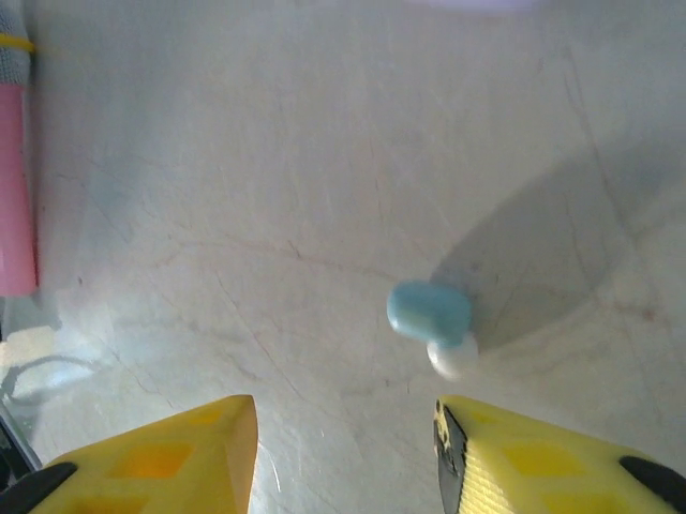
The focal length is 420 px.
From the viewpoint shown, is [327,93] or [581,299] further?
[327,93]

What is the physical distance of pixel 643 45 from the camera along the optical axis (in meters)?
0.083

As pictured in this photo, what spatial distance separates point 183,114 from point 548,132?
0.138 meters

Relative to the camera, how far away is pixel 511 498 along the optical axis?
55mm

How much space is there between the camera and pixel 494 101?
0.100m

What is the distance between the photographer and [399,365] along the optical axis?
0.407ft

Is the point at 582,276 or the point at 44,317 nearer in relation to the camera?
the point at 582,276

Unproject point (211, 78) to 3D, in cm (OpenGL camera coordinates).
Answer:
(-4.8, 6.8, -15.9)

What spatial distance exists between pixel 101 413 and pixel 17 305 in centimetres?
13.5

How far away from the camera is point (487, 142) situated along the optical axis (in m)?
0.102

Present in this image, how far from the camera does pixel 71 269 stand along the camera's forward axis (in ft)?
0.827

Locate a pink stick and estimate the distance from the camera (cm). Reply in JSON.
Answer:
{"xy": [16, 193], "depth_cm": 25.8}

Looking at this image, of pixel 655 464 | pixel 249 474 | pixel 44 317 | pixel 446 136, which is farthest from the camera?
pixel 44 317

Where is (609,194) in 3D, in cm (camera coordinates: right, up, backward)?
(5.8, 1.4, -8.9)

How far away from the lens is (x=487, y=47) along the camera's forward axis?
0.100 m

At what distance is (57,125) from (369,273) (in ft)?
0.732

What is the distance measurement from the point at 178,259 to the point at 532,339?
0.475 ft

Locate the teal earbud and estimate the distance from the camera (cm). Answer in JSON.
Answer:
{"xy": [431, 313], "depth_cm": 10.8}

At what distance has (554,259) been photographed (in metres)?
0.096
